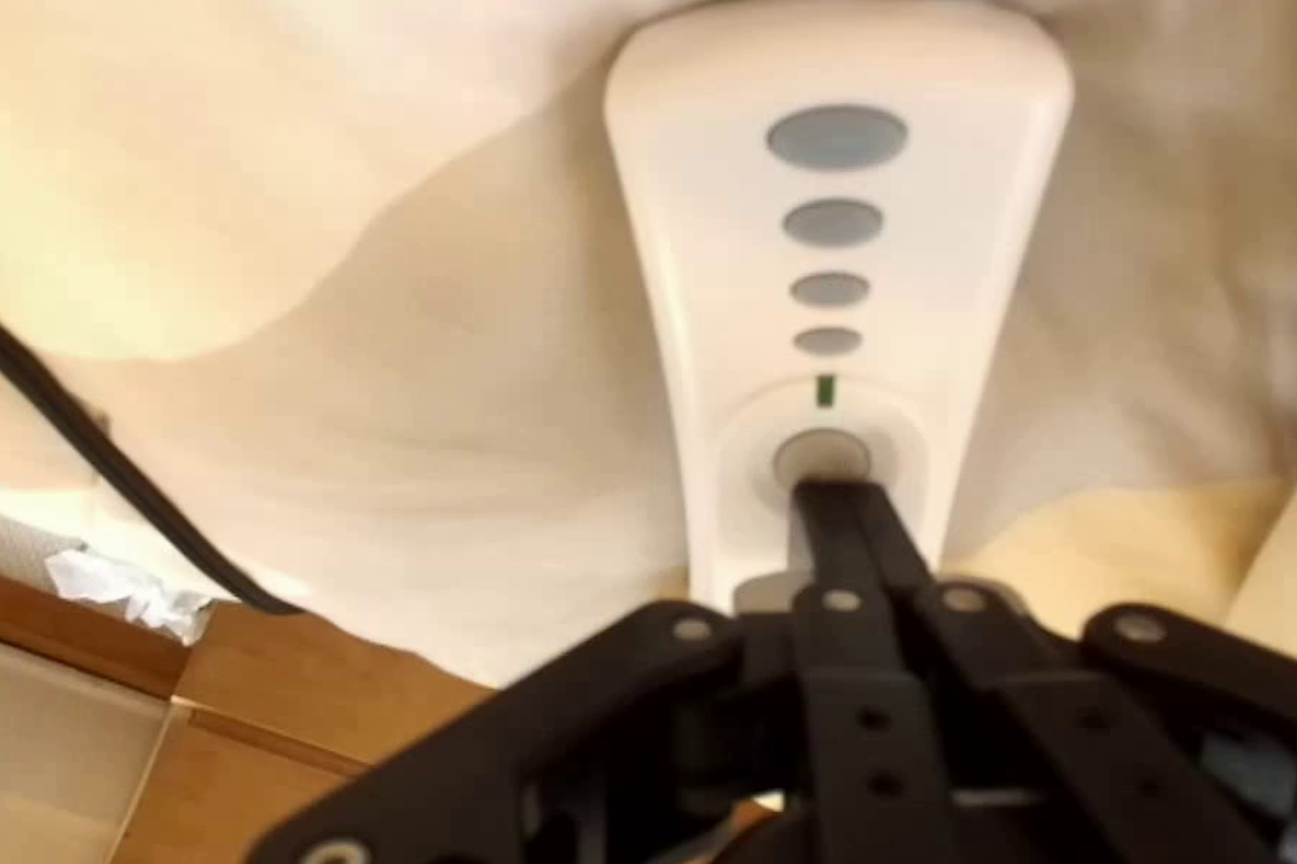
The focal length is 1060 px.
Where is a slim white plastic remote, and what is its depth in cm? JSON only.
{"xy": [838, 117], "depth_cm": 11.8}
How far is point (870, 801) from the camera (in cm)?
8.6
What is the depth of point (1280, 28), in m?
0.123
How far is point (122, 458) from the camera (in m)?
0.179
